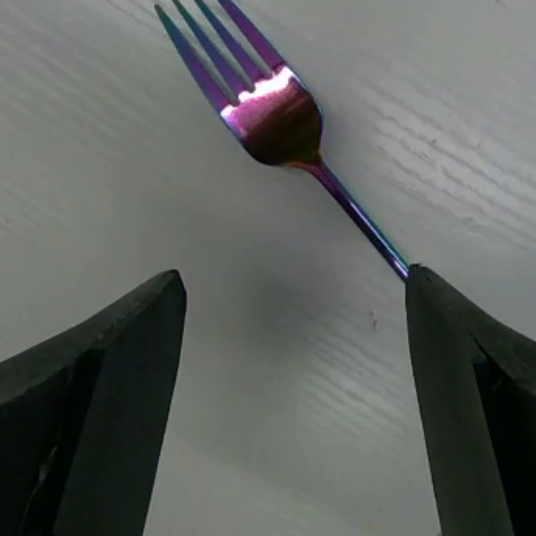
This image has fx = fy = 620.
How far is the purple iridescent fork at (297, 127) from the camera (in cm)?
16.8
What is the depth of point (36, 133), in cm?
18.0
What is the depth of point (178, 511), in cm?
20.6
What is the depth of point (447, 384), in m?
0.10
